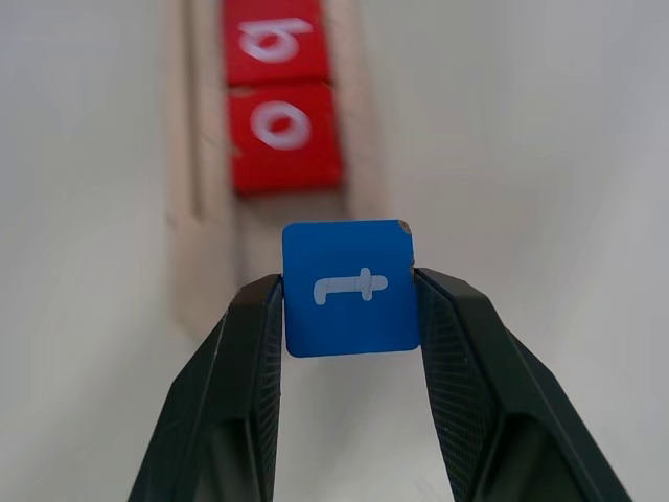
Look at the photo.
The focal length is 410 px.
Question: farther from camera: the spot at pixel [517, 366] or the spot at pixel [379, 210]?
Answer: spot at pixel [379, 210]

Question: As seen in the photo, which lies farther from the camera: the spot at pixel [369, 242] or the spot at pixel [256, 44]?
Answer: spot at pixel [256, 44]

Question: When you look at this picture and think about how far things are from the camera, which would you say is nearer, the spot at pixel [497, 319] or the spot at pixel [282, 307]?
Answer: spot at pixel [497, 319]

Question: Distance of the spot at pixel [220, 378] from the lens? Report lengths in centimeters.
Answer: 6.3

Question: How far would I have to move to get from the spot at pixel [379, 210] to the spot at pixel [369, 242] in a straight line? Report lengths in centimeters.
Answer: 2.6

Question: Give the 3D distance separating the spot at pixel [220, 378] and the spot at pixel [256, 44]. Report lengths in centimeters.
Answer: 9.9

